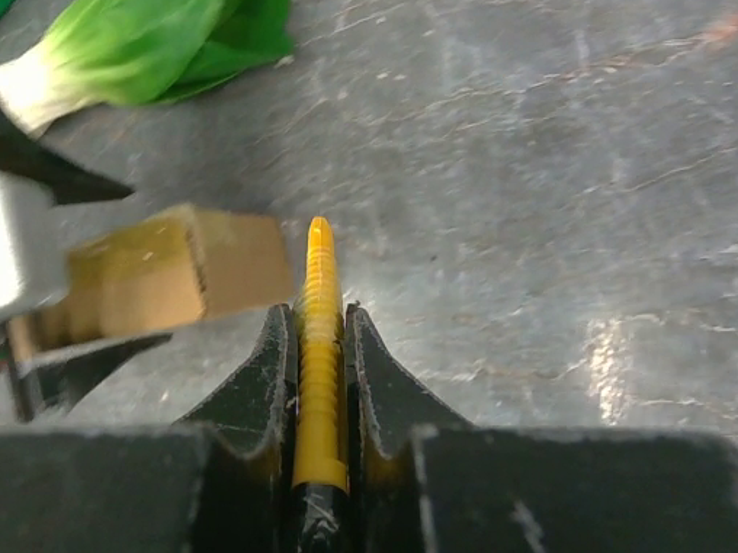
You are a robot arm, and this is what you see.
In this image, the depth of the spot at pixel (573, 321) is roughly 0.30 metres.
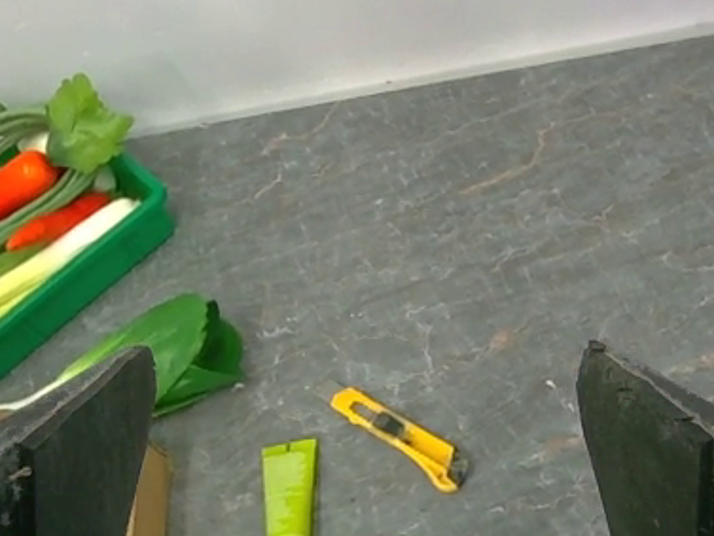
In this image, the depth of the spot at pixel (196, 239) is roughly 0.77 metres.
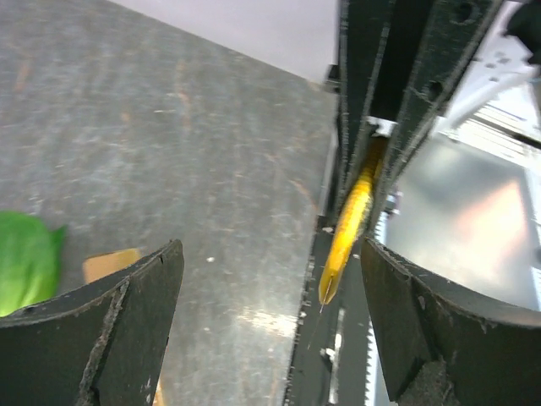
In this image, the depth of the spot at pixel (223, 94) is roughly 0.65 metres.
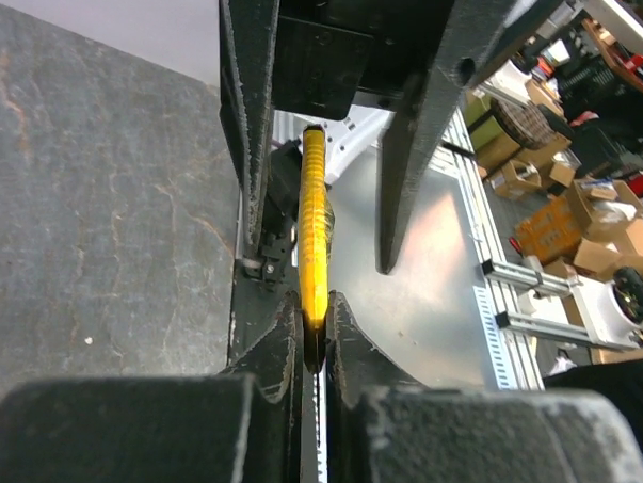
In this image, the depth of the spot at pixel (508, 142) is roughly 2.37 metres.
